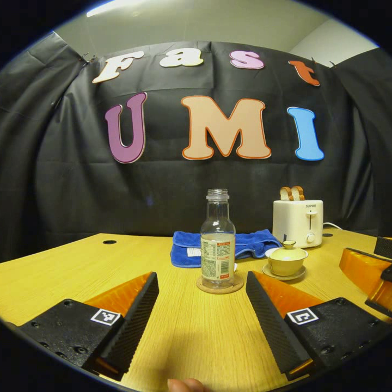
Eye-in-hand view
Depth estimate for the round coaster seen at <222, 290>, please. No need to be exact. 27 cm
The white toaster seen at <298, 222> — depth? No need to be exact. 44 cm
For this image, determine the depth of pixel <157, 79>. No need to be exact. 62 cm
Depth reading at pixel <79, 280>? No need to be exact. 28 cm
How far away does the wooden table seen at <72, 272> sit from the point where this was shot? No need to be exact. 31 cm
